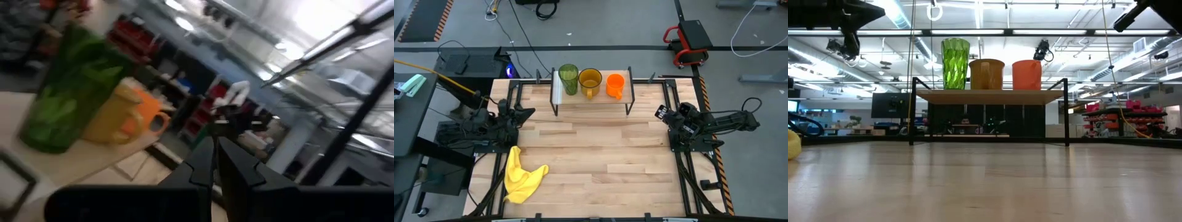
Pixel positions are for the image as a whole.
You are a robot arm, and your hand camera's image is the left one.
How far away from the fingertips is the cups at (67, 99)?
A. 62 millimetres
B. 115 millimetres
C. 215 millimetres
C
